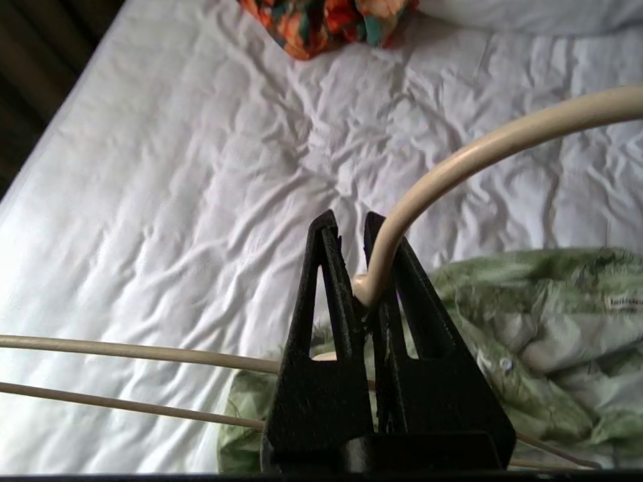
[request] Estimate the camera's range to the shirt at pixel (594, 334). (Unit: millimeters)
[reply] Around 484 mm.
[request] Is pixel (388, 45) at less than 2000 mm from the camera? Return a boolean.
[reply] True
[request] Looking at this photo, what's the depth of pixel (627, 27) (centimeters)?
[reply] Roughly 67 cm from the viewpoint.
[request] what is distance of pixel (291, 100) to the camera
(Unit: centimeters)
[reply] Close to 71 cm.
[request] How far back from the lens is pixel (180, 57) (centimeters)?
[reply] Looks like 77 cm.
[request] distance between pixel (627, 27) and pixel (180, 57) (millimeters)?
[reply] approx 740 mm
